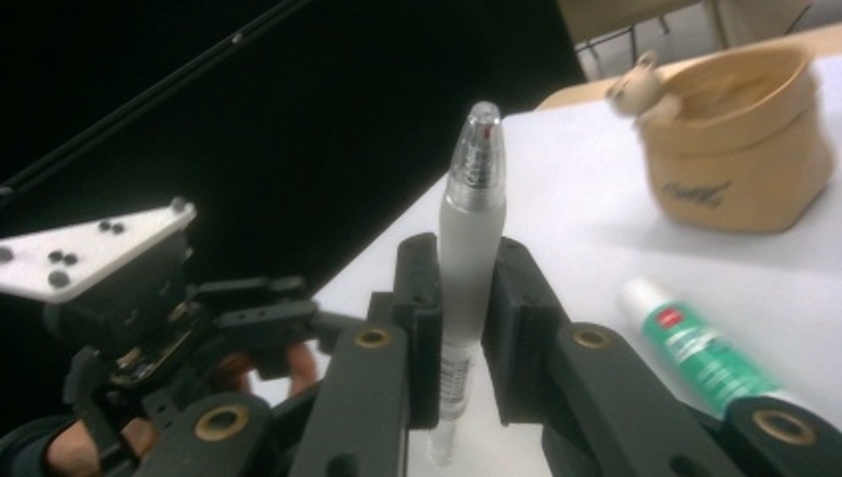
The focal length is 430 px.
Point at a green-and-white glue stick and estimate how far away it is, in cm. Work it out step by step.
Pixel: (725, 378)
Edge pixels: (681, 373), (716, 335)
Span in pixels = sqrt((716 - 681)**2 + (373 - 335)**2) = 52 px
True span ~ 2.1 cm
Distance = focal length * true span / span in pixels = 430 * 2.1 / 52 = 17.4 cm
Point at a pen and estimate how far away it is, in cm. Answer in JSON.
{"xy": [471, 219], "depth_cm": 7.8}
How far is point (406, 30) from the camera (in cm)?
128.4
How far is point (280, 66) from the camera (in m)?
1.15
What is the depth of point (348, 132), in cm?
123.7
